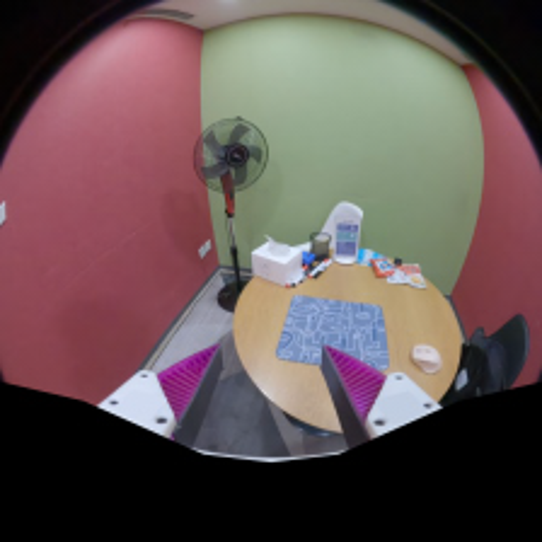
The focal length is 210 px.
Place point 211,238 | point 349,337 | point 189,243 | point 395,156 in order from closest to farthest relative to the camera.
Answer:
point 349,337
point 395,156
point 189,243
point 211,238

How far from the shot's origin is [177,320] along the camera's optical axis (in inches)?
59.93

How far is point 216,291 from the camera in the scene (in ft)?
6.161

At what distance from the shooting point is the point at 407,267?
0.790 m

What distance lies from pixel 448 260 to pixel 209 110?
7.866 ft

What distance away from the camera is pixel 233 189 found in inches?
48.26

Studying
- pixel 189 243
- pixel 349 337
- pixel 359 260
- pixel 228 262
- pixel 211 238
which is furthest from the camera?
pixel 228 262

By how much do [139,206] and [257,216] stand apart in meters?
0.954

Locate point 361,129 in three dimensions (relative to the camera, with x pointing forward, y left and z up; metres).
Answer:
(1.114, -0.621, 0.969)

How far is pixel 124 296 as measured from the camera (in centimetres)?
99.5

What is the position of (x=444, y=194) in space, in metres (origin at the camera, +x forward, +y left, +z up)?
(1.131, -1.338, 0.585)

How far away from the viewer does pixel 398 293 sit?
67.3 cm

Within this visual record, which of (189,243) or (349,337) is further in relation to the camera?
(189,243)

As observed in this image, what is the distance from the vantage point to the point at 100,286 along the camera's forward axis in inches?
32.15

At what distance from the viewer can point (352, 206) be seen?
1218mm

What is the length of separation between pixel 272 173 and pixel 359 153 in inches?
26.10

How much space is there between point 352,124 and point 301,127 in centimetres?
36.2

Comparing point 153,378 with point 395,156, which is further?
point 395,156

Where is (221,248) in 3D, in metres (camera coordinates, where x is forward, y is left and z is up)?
(2.012, 0.485, 0.217)

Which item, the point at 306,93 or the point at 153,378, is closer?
the point at 153,378

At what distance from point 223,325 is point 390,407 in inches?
61.84

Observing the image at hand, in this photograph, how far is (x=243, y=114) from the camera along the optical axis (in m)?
1.256

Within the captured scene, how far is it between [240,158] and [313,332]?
94.3 cm
